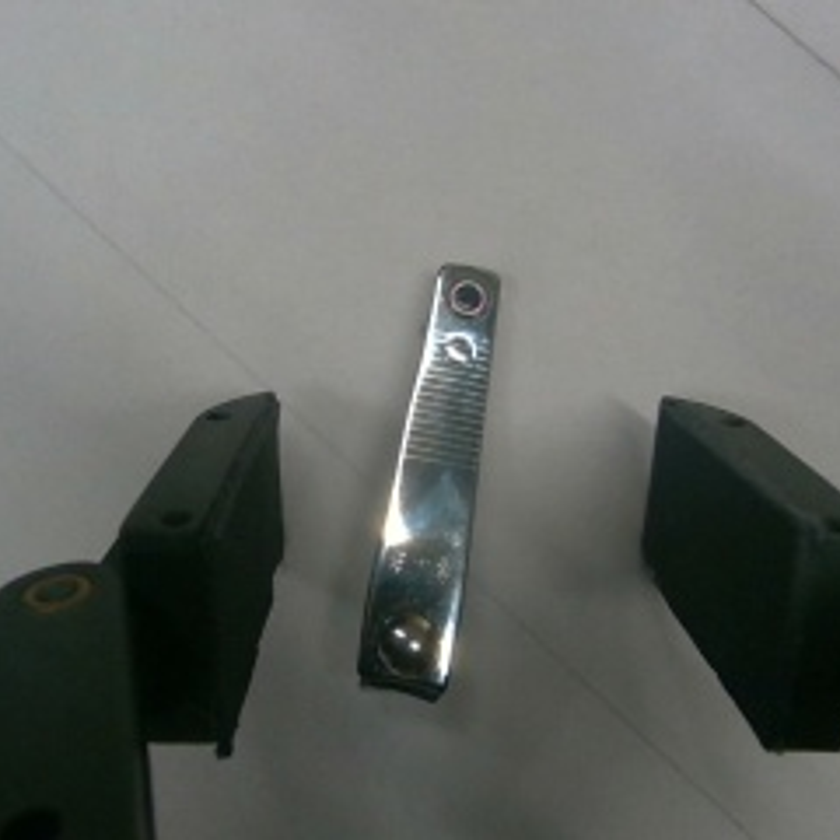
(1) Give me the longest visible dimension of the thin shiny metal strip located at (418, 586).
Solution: Roughly 56 mm
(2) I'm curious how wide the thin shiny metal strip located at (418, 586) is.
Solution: Roughly 10 mm
